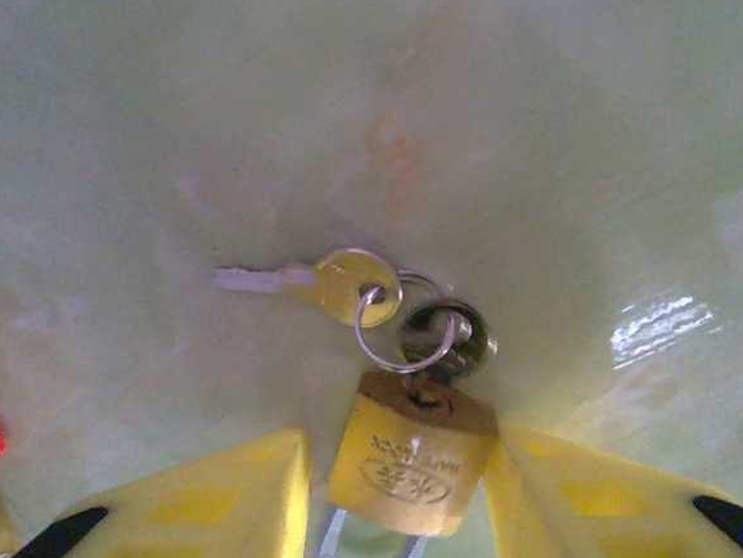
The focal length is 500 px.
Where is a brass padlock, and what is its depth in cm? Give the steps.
Pixel: (411, 454)
Edge pixels: (388, 529), (437, 383)
Span in pixels = sqrt((437 - 388)^2 + (529 - 383)^2) = 154 px
Real span: about 2.6 cm
Depth = focal length * real span / span in pixels = 500 * 2.6 / 154 = 8.4 cm
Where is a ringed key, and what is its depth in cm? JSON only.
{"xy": [320, 287], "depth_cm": 8.5}
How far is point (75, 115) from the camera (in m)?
0.081
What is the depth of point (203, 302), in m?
0.089
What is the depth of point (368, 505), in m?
0.085
